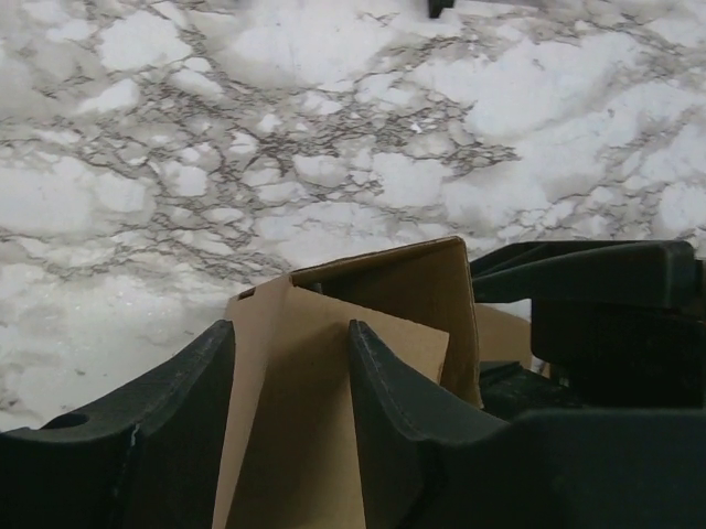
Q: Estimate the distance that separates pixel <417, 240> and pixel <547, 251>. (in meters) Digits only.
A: 0.137
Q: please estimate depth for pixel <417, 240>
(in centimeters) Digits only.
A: 35.9
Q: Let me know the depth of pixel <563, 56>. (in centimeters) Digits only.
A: 41.5
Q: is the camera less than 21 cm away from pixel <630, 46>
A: no
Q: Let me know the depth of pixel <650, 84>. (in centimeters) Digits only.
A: 44.3
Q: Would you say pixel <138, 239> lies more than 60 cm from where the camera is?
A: no
